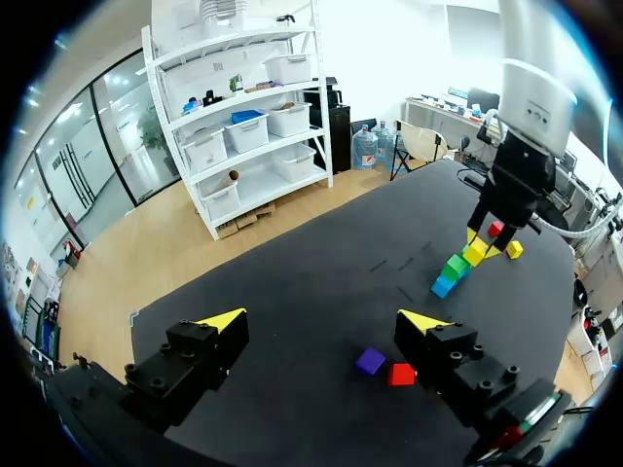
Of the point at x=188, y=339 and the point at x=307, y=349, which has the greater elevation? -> The point at x=188, y=339.
